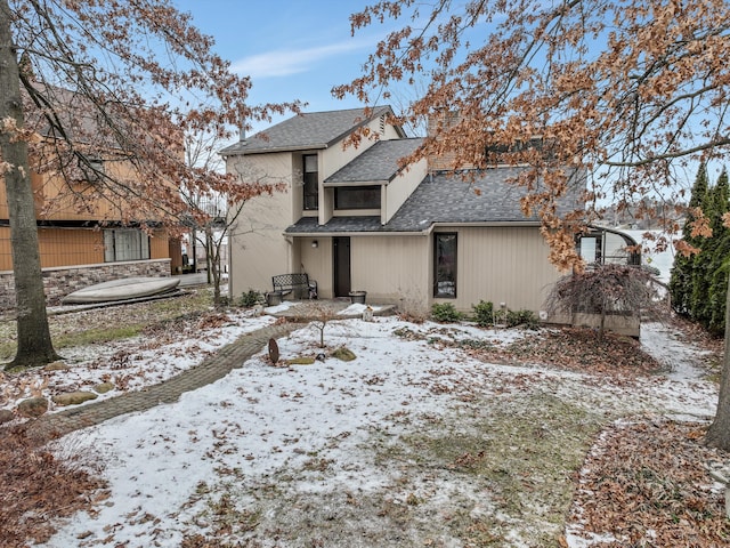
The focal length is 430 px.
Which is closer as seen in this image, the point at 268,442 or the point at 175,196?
the point at 268,442

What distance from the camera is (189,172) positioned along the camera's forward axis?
8266mm

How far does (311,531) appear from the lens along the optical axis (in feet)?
11.9

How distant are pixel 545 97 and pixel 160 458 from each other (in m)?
6.21

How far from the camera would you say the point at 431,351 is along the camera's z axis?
9.80 metres

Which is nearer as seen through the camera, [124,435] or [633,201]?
[124,435]

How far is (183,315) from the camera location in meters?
13.7

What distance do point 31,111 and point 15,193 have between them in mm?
2879

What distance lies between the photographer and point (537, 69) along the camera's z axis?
19.5 feet

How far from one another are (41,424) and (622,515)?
20.5 feet

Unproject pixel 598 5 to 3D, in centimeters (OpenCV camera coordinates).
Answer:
(300, -346, 559)

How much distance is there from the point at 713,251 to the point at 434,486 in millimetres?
13890

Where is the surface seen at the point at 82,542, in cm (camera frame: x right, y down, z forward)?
(-217, 206, 334)

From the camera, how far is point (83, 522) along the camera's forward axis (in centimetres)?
358

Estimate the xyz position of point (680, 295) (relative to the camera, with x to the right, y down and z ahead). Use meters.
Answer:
(11.66, 0.78, 16.06)

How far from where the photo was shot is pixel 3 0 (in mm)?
7145

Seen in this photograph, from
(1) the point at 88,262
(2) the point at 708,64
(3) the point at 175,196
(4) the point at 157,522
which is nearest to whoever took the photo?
(4) the point at 157,522

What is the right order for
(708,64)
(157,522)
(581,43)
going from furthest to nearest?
(581,43)
(708,64)
(157,522)

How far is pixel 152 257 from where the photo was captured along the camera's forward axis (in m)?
21.1

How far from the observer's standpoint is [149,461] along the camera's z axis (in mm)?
4613

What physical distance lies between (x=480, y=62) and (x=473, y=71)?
0.15 metres

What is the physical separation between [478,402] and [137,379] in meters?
5.50

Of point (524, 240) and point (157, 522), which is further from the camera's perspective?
point (524, 240)
